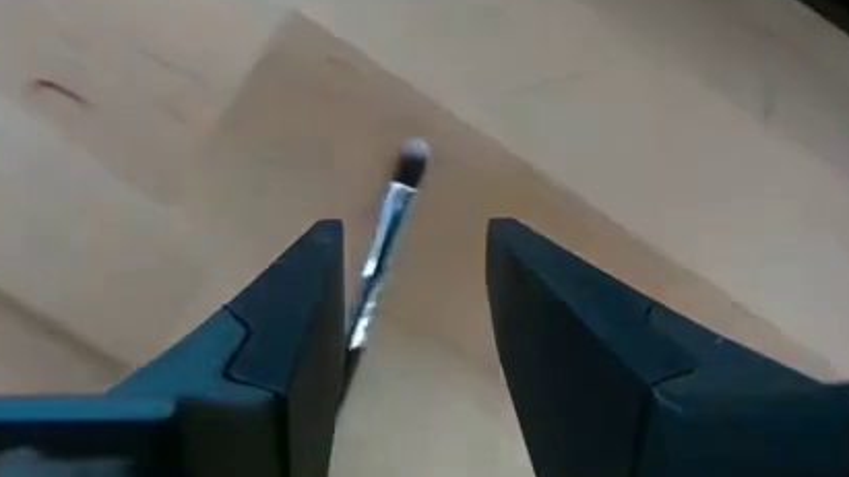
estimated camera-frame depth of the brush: 5 inches
